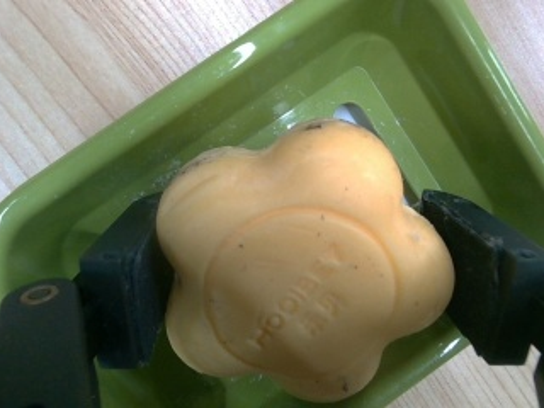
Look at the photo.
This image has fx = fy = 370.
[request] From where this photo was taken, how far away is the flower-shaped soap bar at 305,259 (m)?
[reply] Estimated at 0.059 m.
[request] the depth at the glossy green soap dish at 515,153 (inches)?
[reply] About 3.5 in from the camera.
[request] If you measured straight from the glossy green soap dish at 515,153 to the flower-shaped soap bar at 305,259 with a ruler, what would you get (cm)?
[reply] Somewhere around 6.5 cm.
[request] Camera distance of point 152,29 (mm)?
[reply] Around 115 mm.
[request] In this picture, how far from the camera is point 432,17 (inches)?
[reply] Roughly 3.3 in.
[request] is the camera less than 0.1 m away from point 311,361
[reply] yes
